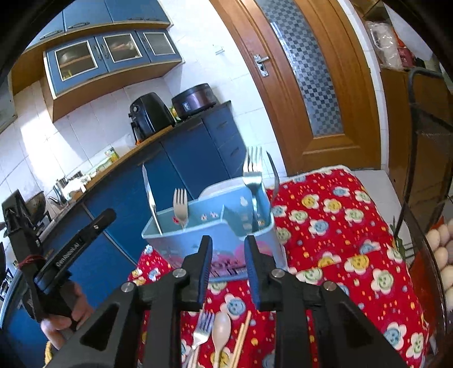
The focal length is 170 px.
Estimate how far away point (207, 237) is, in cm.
11.8
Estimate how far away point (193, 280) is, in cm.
7.7
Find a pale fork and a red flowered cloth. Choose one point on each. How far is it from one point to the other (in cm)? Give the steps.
Pale fork: pixel (179, 205), depth ≈ 26.6 cm
Red flowered cloth: pixel (334, 226), depth ≈ 26.5 cm
Offset in the image plane ≈ 26.8 cm
Depth offset = 26.6 − 26.5 = 0.1 cm
Total distance = √(offset in the image plane² + depth offset²) = √(26.8² + 0.1²) = 26.8 cm
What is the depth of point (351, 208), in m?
0.27
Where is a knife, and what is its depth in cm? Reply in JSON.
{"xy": [149, 195], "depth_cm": 28.8}
